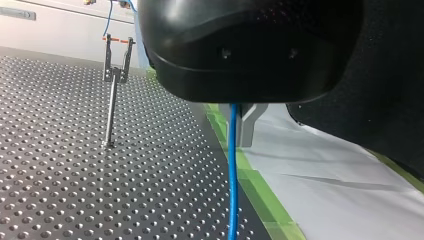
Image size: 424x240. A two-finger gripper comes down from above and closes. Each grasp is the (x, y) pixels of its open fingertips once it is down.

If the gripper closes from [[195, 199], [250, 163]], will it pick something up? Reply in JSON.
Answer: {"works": true}

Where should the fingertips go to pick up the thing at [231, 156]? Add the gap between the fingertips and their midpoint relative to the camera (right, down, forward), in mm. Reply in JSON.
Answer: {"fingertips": [[214, 165], [247, 183]], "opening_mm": 27, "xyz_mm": [11, 32, 216]}

